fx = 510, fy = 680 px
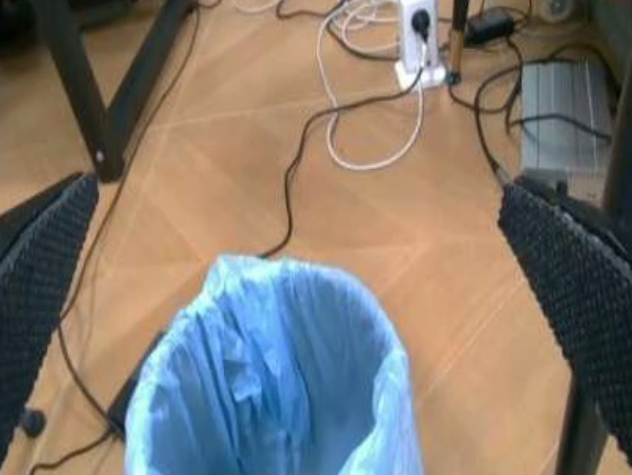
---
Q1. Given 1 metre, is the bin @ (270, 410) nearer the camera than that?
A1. Yes

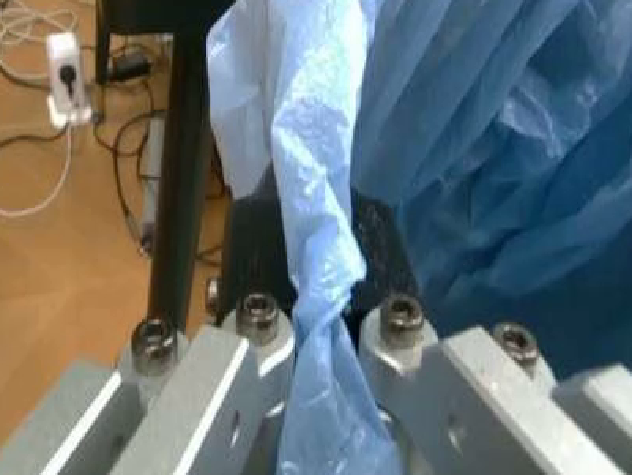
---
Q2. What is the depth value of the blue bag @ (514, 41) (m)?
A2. 0.170

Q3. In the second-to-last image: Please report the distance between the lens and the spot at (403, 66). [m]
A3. 1.139

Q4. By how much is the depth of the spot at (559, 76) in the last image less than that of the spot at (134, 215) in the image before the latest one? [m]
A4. 0.840

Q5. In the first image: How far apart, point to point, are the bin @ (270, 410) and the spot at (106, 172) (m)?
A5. 0.710

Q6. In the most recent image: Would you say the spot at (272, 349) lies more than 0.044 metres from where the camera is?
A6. Yes

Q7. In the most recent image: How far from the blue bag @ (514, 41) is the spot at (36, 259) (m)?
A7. 1.036

